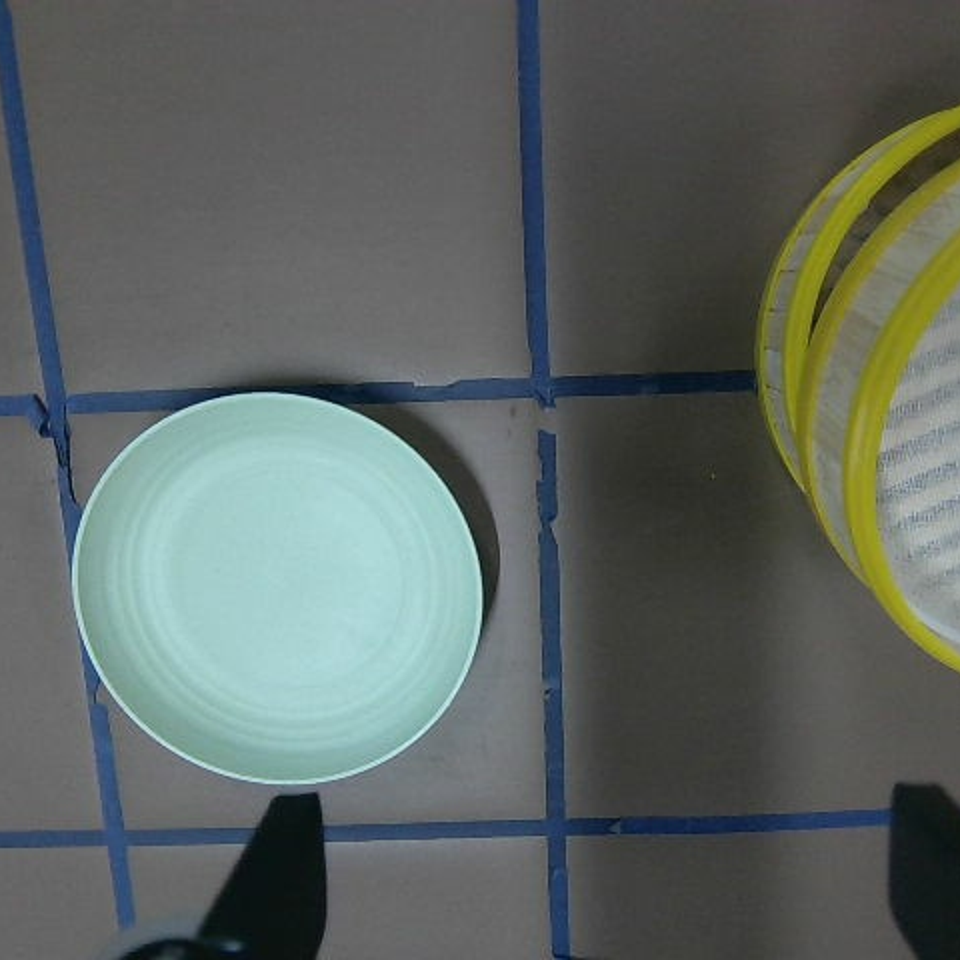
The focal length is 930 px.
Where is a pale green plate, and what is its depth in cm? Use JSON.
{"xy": [277, 585], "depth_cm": 47.4}
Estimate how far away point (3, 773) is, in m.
0.502
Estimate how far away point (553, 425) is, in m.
0.461
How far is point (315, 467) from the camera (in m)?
0.461
